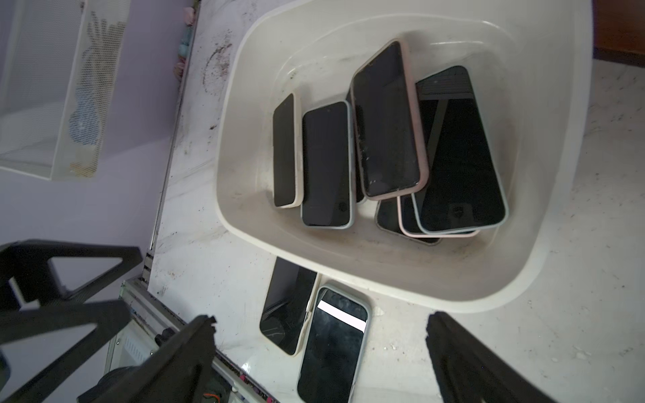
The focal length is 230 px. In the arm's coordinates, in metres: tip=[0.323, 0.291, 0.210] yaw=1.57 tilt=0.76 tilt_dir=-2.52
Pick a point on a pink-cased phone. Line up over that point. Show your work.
Pink-cased phone: pixel (415, 115)
Going straight down, the gripper lands at: (389, 274)
Offset right in the picture ≈ 0.028 m
Offset up in the picture ≈ 0.142 m
Picture right, in the arm's axes = (cos(yaw), sin(yaw)) = (cos(1.57), sin(1.57)) = (0.001, 1.000)
Picture up, in the arm's axes = (-sin(yaw), cos(yaw)) = (-1.000, 0.001)
Move = offset right · picture right + offset up · picture up = 0.028 · (0.001, 1.000) + 0.142 · (-1.000, 0.001) = (-0.142, 0.028) m
Goal = tip + move = (0.323, 0.291) + (-0.142, 0.028) = (0.181, 0.319) m
Distance to move = √((-0.142)² + 0.028²) = 0.145 m
Lined up already (within 0.02 m)? 0.145 ≥ 0.02, so no
